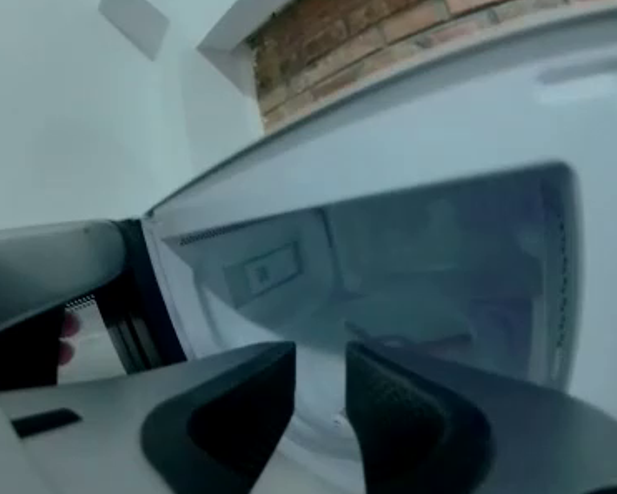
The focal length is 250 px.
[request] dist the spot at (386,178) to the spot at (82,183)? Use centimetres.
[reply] Best guess: 65 cm.
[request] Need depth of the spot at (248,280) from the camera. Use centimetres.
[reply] The camera is 33 cm from the spot at (248,280).
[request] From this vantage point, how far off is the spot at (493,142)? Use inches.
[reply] The camera is 2 in from the spot at (493,142).
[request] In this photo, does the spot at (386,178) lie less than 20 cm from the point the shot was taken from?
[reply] yes
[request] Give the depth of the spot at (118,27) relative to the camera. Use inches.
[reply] 17 in from the camera.
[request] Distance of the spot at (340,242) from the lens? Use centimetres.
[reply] Estimated at 42 cm.
